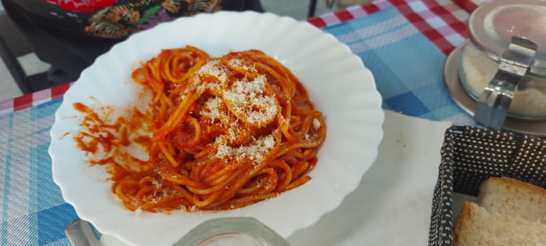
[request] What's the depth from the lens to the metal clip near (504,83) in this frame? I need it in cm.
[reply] 41.4
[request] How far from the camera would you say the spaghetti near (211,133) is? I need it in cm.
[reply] 42.3
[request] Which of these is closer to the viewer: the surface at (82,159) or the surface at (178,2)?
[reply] surface at (82,159)
